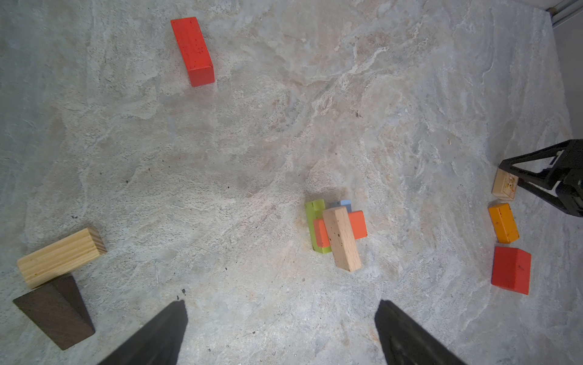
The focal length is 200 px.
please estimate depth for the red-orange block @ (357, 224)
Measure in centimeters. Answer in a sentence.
From the viewpoint of this photo, the red-orange block @ (357, 224) is 24.1 centimeters away.
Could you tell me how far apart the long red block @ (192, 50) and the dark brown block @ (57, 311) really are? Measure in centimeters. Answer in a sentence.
A string stretched from the long red block @ (192, 50) to the dark brown block @ (57, 311) would measure 28.0 centimeters.
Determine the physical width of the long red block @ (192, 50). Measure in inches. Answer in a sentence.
From the image, the width of the long red block @ (192, 50) is estimated at 1.2 inches.
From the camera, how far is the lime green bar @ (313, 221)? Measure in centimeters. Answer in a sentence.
Along the camera's viewing axis, the lime green bar @ (313, 221) is 24.0 centimeters out.
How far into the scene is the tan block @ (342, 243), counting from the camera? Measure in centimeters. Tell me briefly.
The tan block @ (342, 243) is at a depth of 20.1 centimeters.
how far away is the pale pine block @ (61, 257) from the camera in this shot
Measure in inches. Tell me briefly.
The pale pine block @ (61, 257) sits 7.8 inches from the camera.
